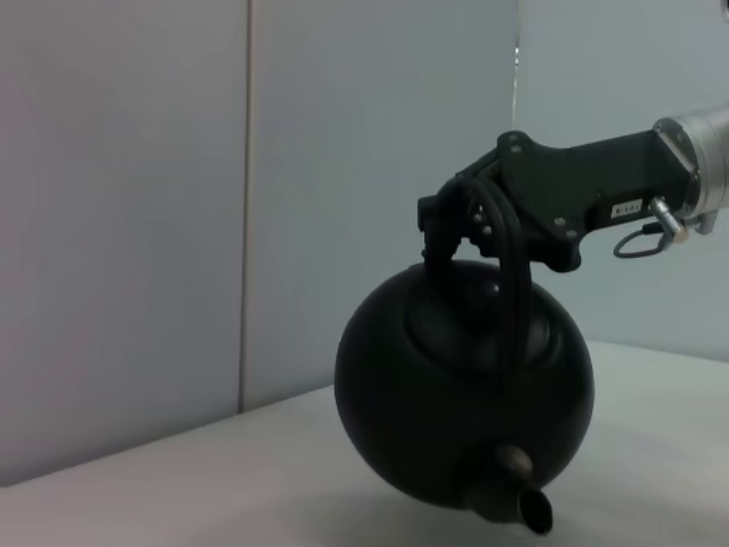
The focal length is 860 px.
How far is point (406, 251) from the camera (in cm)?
80.3
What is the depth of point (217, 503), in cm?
48.1
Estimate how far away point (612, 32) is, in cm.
90.6
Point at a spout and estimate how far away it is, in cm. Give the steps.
Position in the image: (504, 495)
Endpoints: (483, 469), (552, 522)
Apparent span = sqrt((552 - 483)^2 + (522 - 469)^2) = 87 px
Actual span: about 3.5 cm
Depth = focal length * actual span / apparent span = 860 * 3.5 / 87 = 34.6 cm
